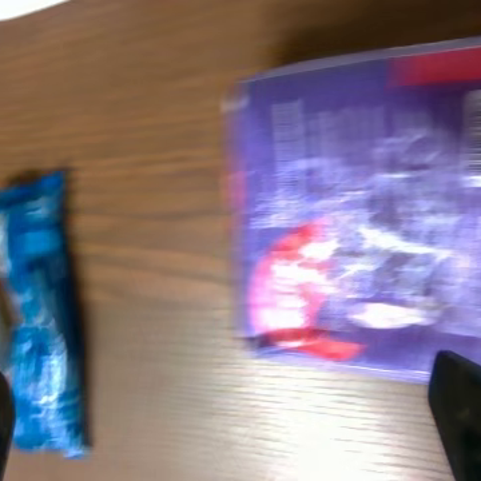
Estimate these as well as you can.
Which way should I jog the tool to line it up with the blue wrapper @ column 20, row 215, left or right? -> left
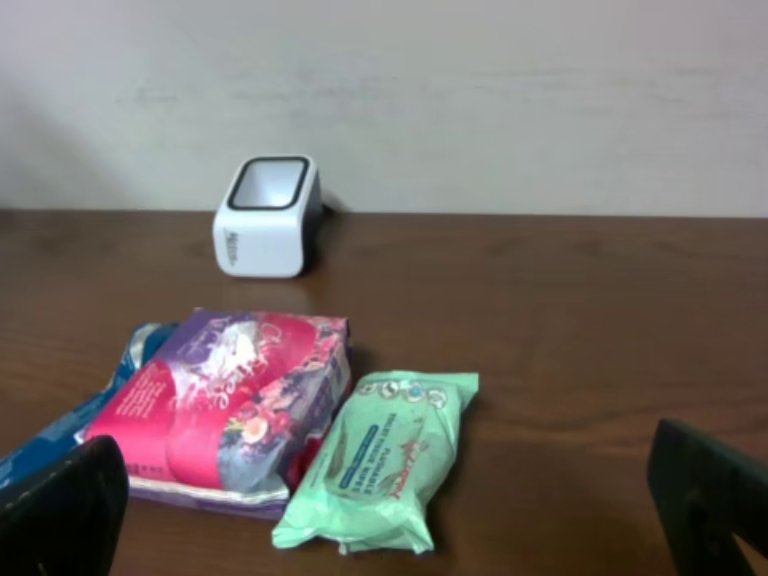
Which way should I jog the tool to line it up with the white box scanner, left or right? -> left
